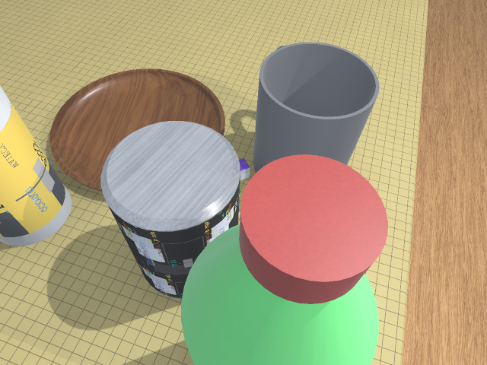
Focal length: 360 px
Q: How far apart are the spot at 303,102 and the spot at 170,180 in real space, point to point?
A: 184 mm
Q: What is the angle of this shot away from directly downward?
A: 36°
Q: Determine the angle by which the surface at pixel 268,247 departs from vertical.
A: 90°
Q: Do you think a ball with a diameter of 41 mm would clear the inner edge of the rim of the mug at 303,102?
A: yes
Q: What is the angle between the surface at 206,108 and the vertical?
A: 70°
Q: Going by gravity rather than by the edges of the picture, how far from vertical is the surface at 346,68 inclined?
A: 0°
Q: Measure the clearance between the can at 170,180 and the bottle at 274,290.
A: 25 mm
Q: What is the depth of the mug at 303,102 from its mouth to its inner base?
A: 91 mm
